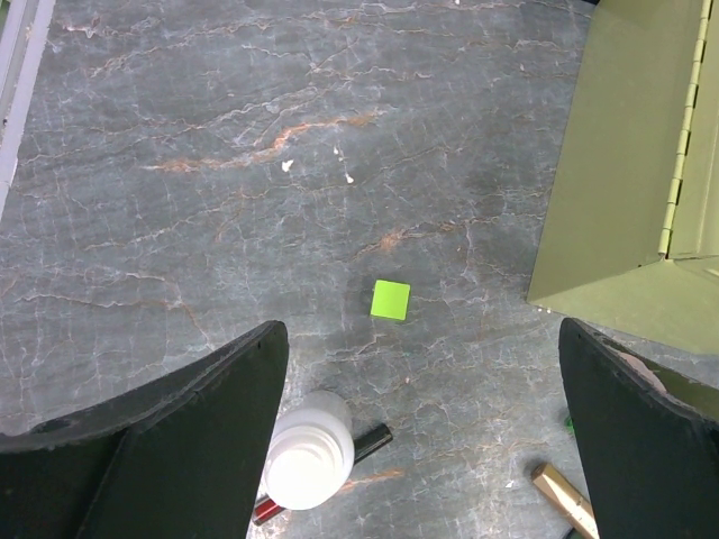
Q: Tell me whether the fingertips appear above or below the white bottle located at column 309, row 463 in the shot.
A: Above.
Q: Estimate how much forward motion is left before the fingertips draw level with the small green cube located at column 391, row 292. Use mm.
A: Approx. 123 mm.
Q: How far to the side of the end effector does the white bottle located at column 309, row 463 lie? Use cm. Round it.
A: 5 cm to the left.
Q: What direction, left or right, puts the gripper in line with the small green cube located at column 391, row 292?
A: Left.
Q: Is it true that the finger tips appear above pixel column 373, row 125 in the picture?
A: No.
